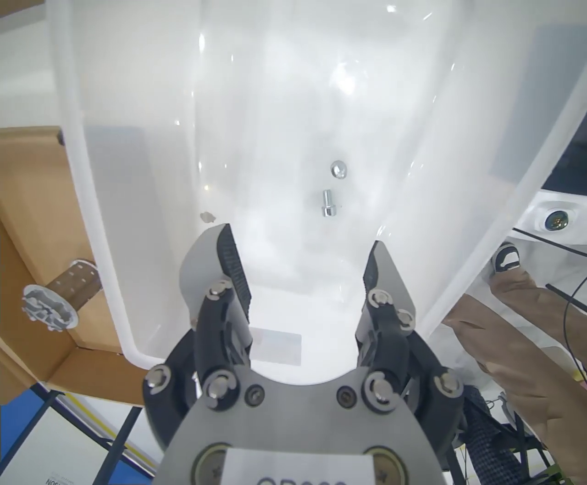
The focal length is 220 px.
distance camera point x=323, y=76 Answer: It's roughly 0.149 metres from the lens.
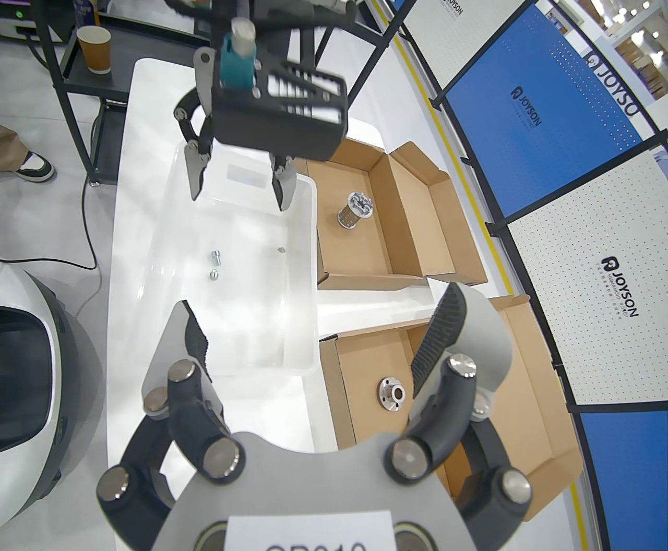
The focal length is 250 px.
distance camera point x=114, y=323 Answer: It's roughly 0.294 metres from the lens.
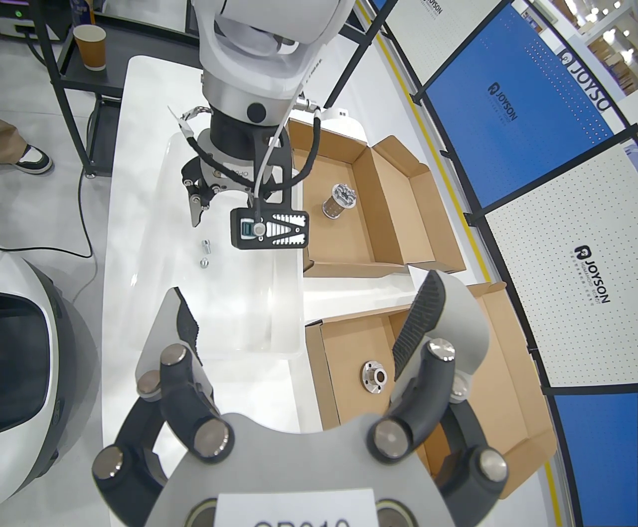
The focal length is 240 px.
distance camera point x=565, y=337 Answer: It's roughly 1.611 metres from the lens.
